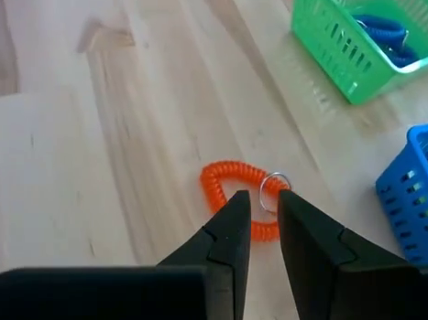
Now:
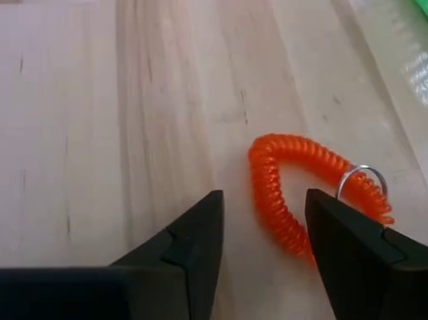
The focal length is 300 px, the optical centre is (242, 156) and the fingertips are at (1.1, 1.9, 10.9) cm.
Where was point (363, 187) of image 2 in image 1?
[276, 186]
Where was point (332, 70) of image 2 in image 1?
[255, 110]
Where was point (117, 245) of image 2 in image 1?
[127, 253]
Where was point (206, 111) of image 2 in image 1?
[170, 154]
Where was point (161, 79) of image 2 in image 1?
[135, 135]
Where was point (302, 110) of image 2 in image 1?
[237, 142]
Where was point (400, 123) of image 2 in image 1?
[305, 141]
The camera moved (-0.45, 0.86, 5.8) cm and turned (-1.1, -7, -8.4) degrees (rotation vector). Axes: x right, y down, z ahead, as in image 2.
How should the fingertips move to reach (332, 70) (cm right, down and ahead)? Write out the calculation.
Match in image 1: (255, 110)
Lens distortion: small
Corrected for the turn = (255, 110) rotated by (1.1, 7, 8.4) degrees = (299, 109)
Shift in y = 109 - 70 = 39 px
Pixels from centre = 109 - 156 = -47 px
Depth = (focal length * move down - pixels from centre * move ahead) / shift = (300 * 0.86 - (-47) * 5.8) / 39 = (258 - (-272.6)) / 39 = 530.6 / 39 = 13.6 cm
Right of the camera = (x - centre x) * depth / focal length = (332 - 242) * 13.6 / 300 = 4.1 cm
Down from the camera = (y - centre y) * depth / focal length = (70 - 156) * 13.6 / 300 = -3.9 cm
Offset = (right, down, depth) - fingertips = (4.1, -3.9, 13.6) - (1.1, 1.9, 10.9) = (3.0, -5.8, 2.7) cm
Is that point where the fingertips would close? no
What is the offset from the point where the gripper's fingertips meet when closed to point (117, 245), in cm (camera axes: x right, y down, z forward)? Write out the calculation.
Match in image 1: (127, 253)
Lens distortion: small
Corrected for the turn = (127, 253) rotated by (1.1, 7, 8.4) degrees = (156, 229)
Shift in x = 156 - 117 = 39 px
Pixels from centre = 156 - 242 = -86 px
Depth = (focal length * move right - pixels from centre * move ahead) / shift = (300 * (-0.45) - (-86) * 5.8) / 39 = (-135 - (-498.8)) / 39 = 363.8 / 39 = 9.3 cm
Right of the camera = (x - centre x) * depth / focal length = (117 - 242) * 9.3 / 300 = -3.9 cm
Down from the camera = (y - centre y) * depth / focal length = (245 - 156) * 9.3 / 300 = 2.8 cm
Offset = (right, down, depth) - fingertips = (-3.9, 2.8, 9.3) - (1.1, 1.9, 10.9) = (-5.0, 0.9, -1.6) cm
Is that point where the fingertips would close? maybe
